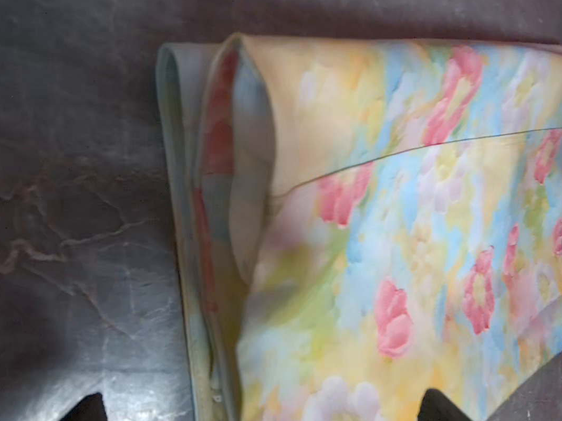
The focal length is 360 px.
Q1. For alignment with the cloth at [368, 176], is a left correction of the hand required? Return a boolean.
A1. False

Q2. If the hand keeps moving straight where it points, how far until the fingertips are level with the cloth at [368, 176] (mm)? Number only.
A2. 65

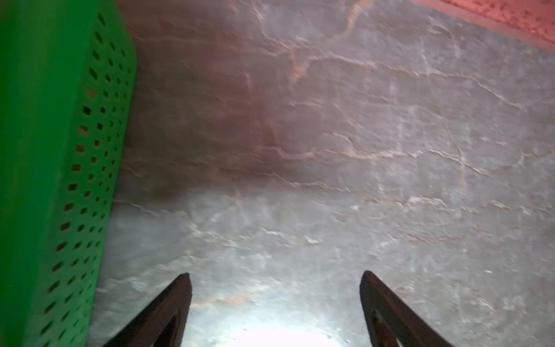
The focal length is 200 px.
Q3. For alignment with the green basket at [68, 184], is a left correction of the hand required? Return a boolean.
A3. True

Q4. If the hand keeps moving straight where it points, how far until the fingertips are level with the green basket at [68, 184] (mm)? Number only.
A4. 12

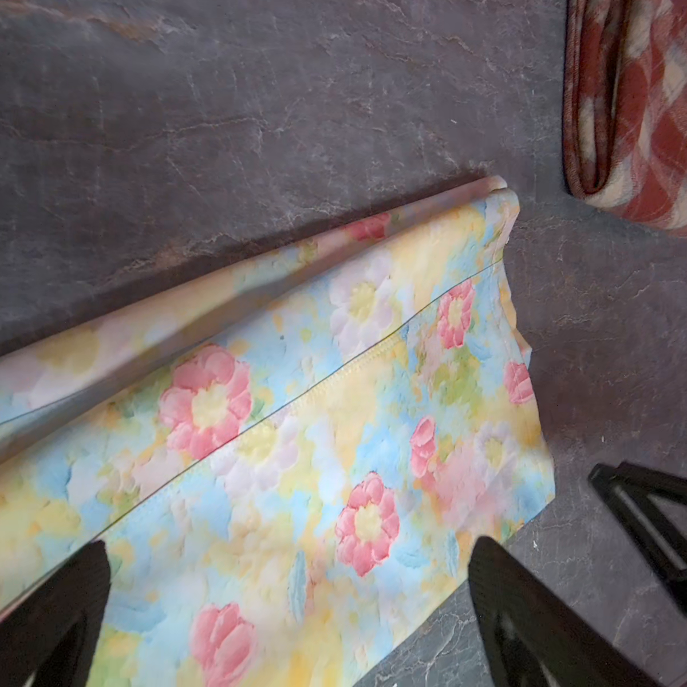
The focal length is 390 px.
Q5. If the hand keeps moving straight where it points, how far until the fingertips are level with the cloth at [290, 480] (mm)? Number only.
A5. 90

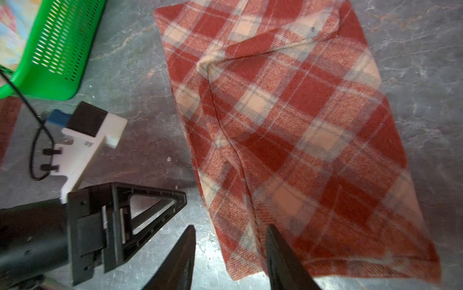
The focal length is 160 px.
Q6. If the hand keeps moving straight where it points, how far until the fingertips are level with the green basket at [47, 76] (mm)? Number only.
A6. 257

